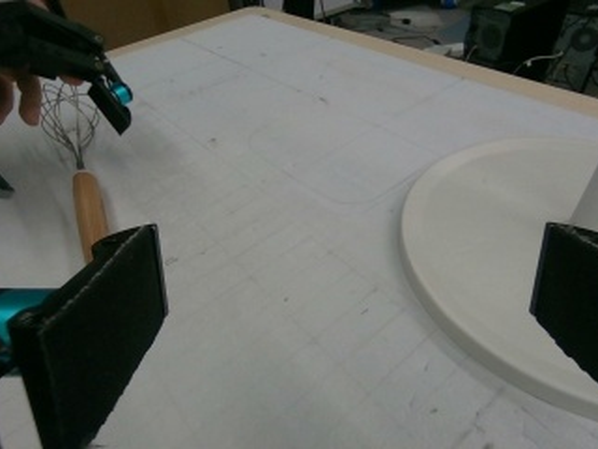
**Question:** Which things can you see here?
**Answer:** Whisk, round white board, black grippers, table, computer equipment

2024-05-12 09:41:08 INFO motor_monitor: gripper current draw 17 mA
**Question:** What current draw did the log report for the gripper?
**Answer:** 17 mA

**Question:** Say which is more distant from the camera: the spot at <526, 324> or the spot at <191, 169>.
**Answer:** spot at <191, 169>

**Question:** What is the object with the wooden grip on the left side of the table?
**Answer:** A wire whisk

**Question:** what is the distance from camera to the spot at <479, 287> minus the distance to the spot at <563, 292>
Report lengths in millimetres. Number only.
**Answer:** 123

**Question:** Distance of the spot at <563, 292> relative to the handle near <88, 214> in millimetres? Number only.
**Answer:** 274

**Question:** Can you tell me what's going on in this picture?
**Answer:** Black gripper jaws frame a marked white tabletop holding a whisk and a round white disc, with another gripper at the upper left and computer equipment behind.

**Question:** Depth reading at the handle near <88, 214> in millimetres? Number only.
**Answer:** 273

